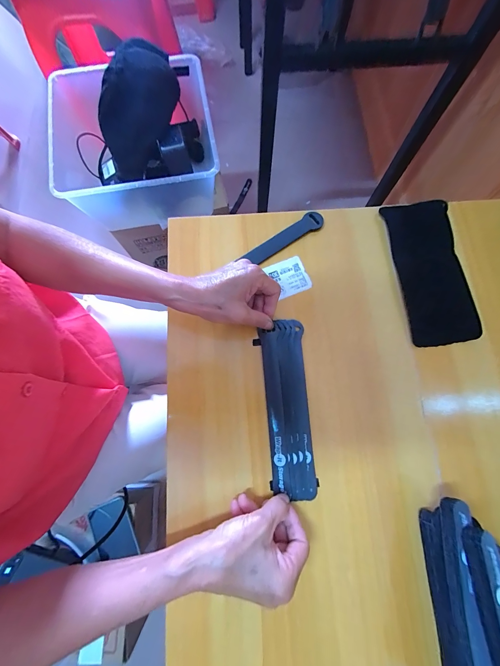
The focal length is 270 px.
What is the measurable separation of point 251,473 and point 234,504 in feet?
0.114

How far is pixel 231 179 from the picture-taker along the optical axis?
40.73 inches

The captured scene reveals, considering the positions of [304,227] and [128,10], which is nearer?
[304,227]

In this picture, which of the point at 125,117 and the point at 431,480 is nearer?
the point at 431,480

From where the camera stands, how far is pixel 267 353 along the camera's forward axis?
12.81 inches

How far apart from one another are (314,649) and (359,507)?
0.133 m

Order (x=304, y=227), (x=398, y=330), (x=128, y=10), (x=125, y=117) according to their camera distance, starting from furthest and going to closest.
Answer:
(x=128, y=10), (x=125, y=117), (x=304, y=227), (x=398, y=330)

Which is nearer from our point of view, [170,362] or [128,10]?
[170,362]

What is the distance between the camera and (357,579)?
0.273 metres

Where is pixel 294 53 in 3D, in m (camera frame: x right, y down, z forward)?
(0.075, -0.468, 0.454)

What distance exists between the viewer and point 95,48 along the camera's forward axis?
0.934 meters

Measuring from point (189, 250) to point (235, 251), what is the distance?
0.205 feet

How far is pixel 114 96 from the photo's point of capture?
0.484m

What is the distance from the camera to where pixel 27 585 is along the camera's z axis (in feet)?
0.785

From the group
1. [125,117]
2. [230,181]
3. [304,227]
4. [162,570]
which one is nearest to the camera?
[162,570]

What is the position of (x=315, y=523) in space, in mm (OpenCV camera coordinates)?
(69, 201, 286)

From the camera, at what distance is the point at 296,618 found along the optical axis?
268 millimetres

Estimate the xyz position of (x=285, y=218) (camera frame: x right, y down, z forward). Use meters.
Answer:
(0.048, -0.156, 0.369)

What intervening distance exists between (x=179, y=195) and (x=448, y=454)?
2.095ft

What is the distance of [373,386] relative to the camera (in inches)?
12.19

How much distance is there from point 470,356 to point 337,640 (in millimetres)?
331

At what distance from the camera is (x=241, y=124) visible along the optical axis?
1212 mm

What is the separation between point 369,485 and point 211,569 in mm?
176
